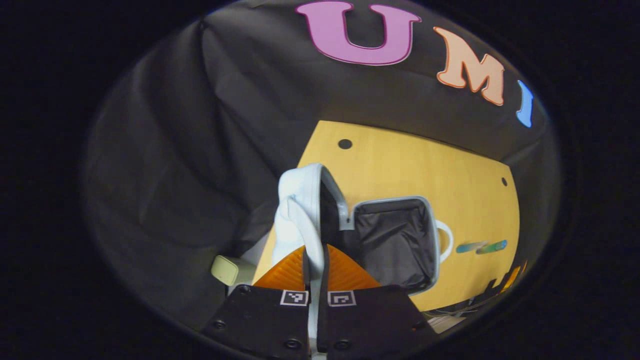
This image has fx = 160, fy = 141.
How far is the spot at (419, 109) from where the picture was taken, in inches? approximately 16.7 in
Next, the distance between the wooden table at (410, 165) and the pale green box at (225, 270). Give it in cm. approximately 116.4 cm
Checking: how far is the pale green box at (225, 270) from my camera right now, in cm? approximately 71.5 cm
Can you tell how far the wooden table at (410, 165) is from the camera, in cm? approximately 52.6 cm
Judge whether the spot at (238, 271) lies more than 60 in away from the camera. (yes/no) no
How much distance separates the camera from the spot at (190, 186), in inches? approximately 18.8 in
